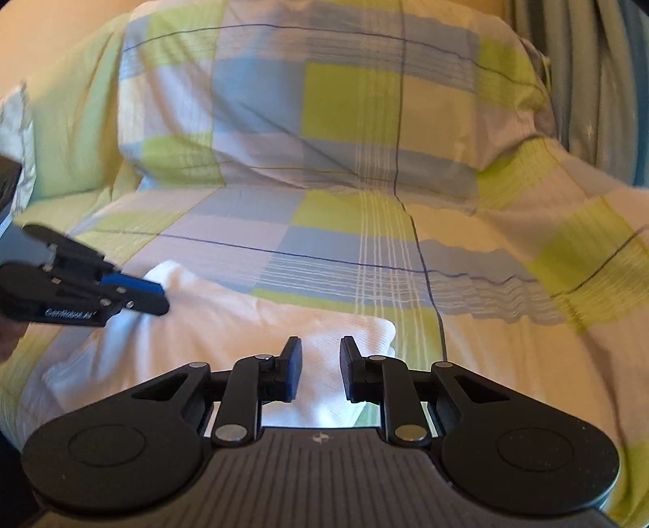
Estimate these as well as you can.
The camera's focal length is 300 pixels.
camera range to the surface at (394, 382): 3.2 inches
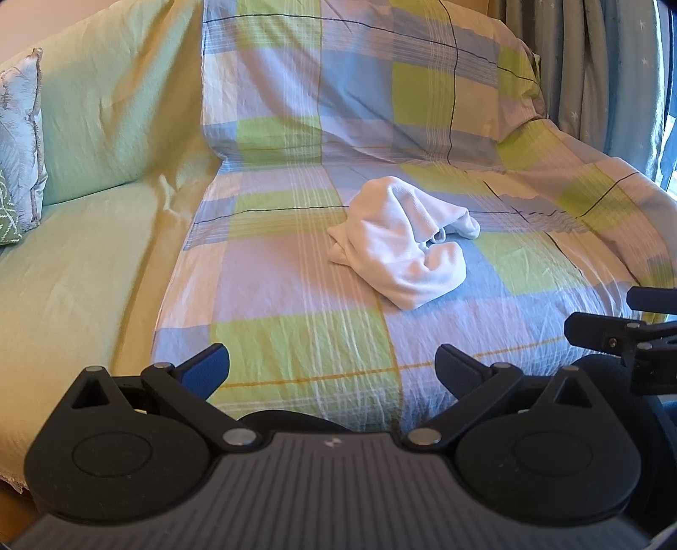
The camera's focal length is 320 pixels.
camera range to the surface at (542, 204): 22.3 inches
